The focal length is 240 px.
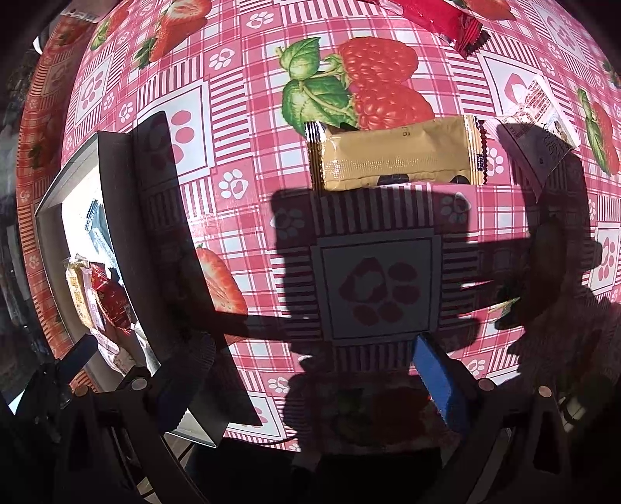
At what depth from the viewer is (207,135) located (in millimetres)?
122

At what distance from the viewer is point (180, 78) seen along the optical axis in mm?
111

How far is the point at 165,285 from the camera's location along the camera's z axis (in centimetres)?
16.3

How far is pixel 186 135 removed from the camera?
12.4cm

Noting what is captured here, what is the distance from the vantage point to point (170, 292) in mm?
164

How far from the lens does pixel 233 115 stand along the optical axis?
11.6 cm

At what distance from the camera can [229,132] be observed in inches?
4.72
